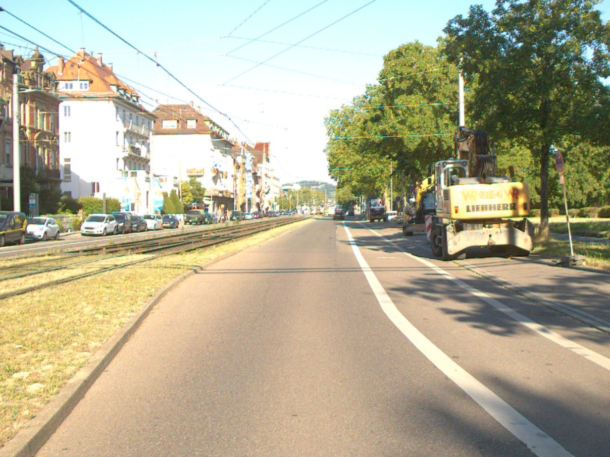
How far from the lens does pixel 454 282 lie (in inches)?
751

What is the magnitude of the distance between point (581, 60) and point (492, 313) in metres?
18.3

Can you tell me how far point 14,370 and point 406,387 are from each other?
3474 millimetres

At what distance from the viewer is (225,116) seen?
1988 inches

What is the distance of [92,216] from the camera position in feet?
255

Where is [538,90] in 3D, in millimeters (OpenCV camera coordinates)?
(8306, -4700, 28764)

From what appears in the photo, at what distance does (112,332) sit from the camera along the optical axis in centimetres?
986

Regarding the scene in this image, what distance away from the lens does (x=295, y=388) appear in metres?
7.35

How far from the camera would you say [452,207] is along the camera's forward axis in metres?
25.5

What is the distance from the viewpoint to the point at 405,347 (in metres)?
9.66

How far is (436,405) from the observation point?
6635mm

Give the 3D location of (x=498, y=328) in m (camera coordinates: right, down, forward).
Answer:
(2.70, 1.33, 11.31)

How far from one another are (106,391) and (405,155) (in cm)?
5759

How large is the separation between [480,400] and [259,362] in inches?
106

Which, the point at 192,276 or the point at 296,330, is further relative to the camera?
the point at 192,276

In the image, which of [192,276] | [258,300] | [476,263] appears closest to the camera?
[258,300]

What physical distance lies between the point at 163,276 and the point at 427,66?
42150 mm

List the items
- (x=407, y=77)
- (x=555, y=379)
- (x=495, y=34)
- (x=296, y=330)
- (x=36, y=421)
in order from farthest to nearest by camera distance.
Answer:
(x=407, y=77) > (x=495, y=34) > (x=296, y=330) > (x=555, y=379) > (x=36, y=421)

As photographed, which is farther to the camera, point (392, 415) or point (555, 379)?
point (555, 379)

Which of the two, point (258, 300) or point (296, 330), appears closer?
point (296, 330)

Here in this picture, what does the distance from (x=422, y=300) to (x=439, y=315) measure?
2.07m

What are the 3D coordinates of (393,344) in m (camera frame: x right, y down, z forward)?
(1.08, 1.34, 9.90)

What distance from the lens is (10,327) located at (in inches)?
400
